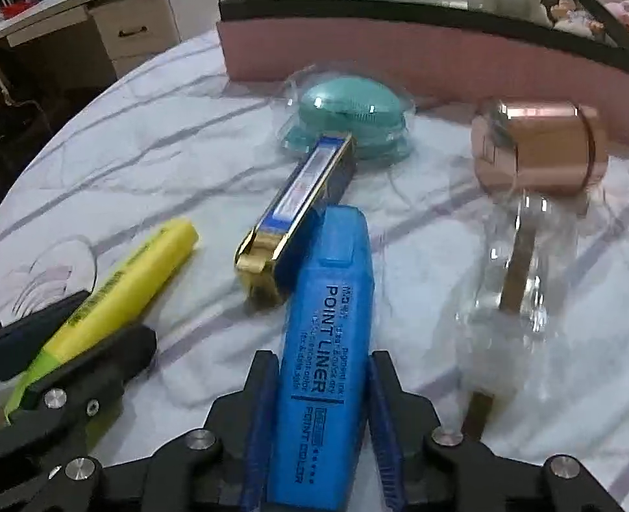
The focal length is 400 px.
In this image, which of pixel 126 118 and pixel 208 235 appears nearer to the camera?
pixel 208 235

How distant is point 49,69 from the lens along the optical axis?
5.804 ft

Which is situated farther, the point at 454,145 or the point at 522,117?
the point at 454,145

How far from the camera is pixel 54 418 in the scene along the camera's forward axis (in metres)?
0.080

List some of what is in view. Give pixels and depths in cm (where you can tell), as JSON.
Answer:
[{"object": "yellow highlighter", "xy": [145, 266], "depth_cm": 13.4}, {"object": "clear handle", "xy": [516, 273]}, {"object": "blue highlighter", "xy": [326, 299], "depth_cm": 11.7}]

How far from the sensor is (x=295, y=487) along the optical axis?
0.291ft

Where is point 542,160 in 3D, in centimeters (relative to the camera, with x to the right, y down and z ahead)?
(8.9, -3.8, 13.6)

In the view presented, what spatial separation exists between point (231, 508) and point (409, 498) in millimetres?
33

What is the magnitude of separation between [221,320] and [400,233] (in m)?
0.074

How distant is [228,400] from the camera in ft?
0.297

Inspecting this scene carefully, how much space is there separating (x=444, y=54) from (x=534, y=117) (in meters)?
0.085

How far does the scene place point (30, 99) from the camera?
4.341 ft

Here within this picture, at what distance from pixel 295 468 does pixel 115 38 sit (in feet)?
4.102

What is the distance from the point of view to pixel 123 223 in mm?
168

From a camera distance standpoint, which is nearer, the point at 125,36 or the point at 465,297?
the point at 465,297

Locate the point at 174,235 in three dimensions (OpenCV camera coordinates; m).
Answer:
(-0.052, -0.008, 0.144)

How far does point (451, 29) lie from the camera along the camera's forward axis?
7.18 inches

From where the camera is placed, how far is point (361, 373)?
10.6cm
